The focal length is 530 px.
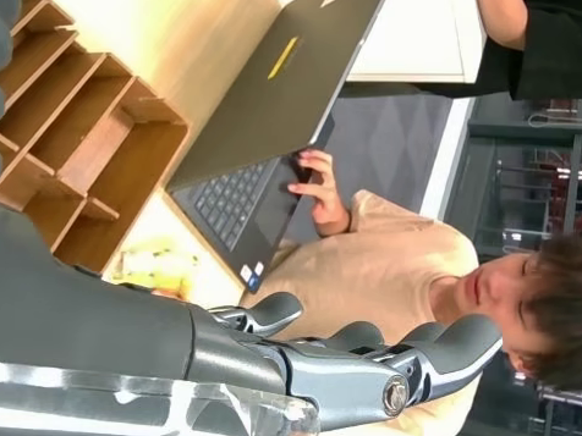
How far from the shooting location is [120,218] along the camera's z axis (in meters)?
0.396

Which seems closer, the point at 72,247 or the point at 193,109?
the point at 72,247

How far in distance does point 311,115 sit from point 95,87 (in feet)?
0.554

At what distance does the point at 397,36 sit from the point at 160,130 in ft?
1.659

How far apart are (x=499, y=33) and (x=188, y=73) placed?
527 mm

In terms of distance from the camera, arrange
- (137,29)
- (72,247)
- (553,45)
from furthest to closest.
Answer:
(553,45)
(137,29)
(72,247)

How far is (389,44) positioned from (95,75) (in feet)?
1.794

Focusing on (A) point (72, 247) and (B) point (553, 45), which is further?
(B) point (553, 45)

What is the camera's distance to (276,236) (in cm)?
78.3

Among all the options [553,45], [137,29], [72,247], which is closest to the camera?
[72,247]

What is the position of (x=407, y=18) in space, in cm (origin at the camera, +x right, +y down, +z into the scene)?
(17.9, -30.5, 77.8)

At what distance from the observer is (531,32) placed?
2.658ft

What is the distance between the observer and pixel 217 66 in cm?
62.4

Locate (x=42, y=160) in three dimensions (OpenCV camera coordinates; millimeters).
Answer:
(-169, -40, 383)

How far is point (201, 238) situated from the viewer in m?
0.665

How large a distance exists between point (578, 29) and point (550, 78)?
0.087 metres

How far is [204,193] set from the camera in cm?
64.4

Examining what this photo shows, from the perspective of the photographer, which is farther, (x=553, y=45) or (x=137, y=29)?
(x=553, y=45)

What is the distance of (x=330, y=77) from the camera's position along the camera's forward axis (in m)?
0.472

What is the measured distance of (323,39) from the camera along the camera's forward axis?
540 millimetres

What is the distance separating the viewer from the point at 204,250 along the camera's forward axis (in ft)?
2.213

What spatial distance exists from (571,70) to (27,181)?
2.595 feet

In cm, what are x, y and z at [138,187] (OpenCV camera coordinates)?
(-11.2, -2.3, 41.0)
